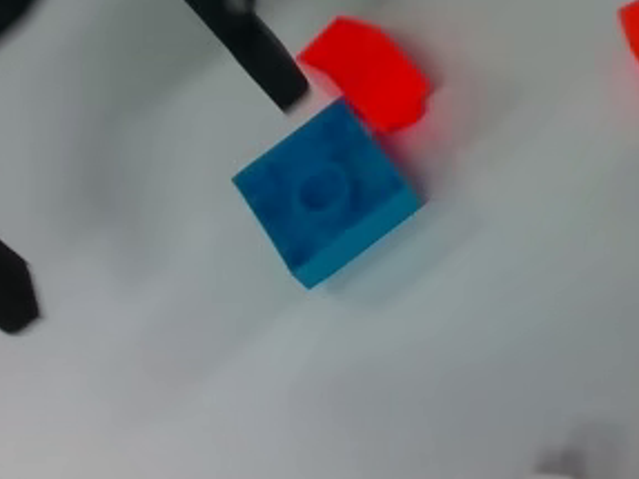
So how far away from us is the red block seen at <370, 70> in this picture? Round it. approximately 31 centimeters
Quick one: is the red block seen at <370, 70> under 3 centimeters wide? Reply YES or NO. YES
